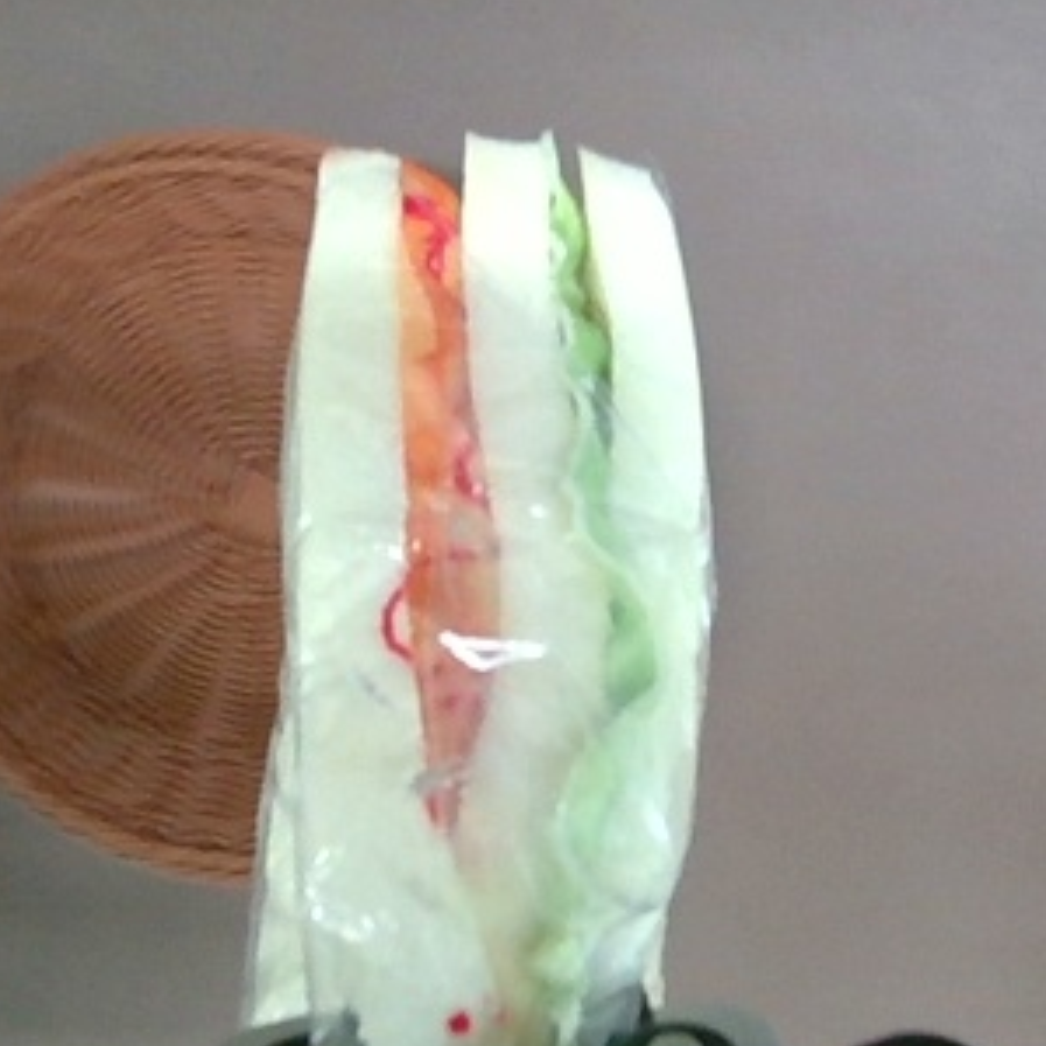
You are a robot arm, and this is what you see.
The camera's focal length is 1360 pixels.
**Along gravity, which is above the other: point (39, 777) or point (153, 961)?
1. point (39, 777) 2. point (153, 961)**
1

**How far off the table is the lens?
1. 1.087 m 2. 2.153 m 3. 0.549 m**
3

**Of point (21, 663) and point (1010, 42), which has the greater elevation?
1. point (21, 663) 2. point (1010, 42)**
1

